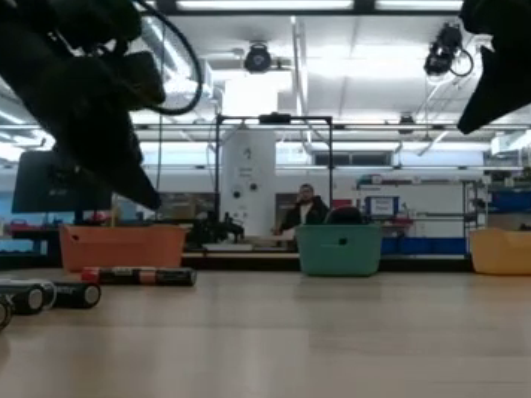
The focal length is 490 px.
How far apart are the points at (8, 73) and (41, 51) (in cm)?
3.4
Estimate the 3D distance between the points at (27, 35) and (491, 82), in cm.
41.7
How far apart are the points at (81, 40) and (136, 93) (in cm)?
7.3
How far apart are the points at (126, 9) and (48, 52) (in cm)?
8.0
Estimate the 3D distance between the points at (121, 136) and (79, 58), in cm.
7.8
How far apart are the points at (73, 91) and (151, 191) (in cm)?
10.7
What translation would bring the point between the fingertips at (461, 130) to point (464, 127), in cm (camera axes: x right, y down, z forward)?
0.1, -0.2, -0.7
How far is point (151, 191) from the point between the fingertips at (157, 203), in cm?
1.2
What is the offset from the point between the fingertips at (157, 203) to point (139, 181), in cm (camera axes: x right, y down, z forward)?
-1.3, -1.9, -0.9
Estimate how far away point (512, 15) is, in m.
0.38
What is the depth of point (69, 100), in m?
0.34
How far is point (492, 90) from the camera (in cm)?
45.6
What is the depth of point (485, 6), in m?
0.39
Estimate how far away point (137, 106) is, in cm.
46.8
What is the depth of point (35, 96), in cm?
33.6
